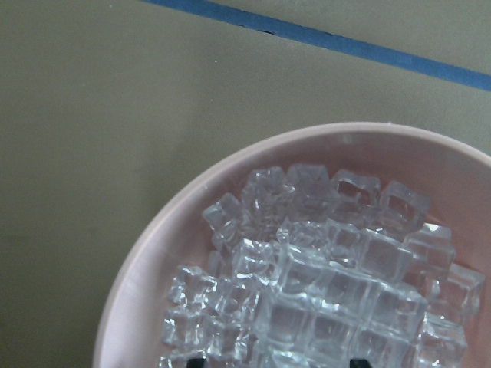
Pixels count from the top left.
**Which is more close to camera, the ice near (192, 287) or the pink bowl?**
pink bowl

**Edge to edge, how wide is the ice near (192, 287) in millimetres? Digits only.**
19

